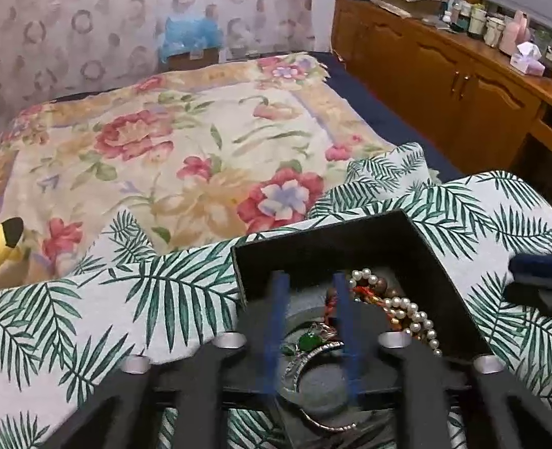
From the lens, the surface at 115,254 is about 20.9 inches away.
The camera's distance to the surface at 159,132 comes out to 34.6 inches.
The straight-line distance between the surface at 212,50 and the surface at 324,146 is 47.3 inches.
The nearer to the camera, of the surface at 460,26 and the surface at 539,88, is the surface at 539,88.
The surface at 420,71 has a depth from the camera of 51.1 inches.
